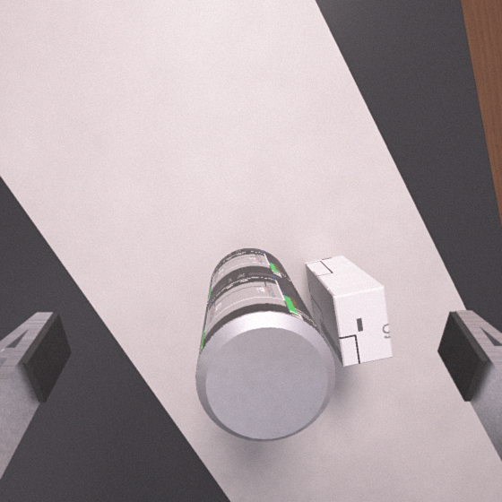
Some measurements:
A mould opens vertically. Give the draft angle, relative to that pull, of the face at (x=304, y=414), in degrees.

approx. 90°

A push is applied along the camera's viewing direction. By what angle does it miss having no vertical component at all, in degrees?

approx. 78°

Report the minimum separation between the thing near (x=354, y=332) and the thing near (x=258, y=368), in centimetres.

approx. 1.4cm

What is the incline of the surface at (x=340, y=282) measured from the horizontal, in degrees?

approx. 90°

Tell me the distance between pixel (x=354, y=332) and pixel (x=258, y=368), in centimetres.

approx. 7.8cm

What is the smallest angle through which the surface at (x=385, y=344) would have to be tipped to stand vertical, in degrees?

approx. 89°

